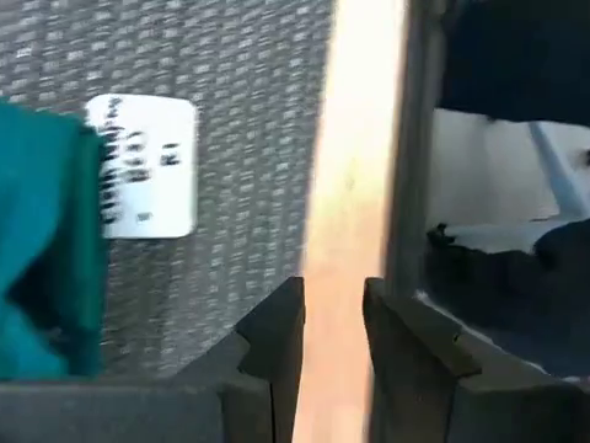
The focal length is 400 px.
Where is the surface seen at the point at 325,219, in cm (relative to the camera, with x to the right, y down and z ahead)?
(1.3, -0.1, 17.6)

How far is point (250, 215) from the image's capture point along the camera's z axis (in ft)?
0.54

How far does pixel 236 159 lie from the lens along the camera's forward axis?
0.16 m

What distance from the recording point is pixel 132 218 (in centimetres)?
14.9

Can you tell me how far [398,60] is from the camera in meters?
0.18

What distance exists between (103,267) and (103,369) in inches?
1.49

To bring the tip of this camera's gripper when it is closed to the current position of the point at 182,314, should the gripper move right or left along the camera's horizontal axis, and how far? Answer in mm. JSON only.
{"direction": "left", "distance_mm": 55}

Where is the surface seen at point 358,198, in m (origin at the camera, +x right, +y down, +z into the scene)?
(0.029, -0.010, 0.181)

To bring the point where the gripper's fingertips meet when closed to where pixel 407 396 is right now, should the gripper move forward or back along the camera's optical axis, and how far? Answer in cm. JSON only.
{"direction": "back", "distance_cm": 3.3}

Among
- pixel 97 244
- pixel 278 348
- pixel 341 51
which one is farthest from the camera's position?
pixel 341 51

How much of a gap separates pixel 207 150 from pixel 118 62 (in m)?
0.04

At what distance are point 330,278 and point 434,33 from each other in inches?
5.02

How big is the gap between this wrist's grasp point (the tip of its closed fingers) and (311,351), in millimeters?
77

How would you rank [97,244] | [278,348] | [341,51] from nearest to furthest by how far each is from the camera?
[278,348]
[97,244]
[341,51]

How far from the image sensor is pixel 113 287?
14.7 cm

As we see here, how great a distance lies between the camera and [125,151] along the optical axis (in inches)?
5.79

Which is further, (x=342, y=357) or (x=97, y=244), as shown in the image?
(x=342, y=357)

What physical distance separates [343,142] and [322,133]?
1.1 cm

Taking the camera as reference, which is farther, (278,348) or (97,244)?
(97,244)

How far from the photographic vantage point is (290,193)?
0.17 m

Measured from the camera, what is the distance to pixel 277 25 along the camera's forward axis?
16.5 centimetres

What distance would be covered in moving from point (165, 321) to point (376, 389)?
0.345 feet

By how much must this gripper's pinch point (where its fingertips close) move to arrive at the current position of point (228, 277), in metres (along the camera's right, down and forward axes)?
(-0.038, 0.002, 0.052)

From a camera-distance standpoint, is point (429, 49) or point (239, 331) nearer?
point (239, 331)

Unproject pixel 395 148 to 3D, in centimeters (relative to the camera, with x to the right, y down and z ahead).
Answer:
(4.7, -3.4, 18.6)

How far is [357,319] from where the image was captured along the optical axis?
0.18m

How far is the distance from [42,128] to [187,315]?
0.08 metres
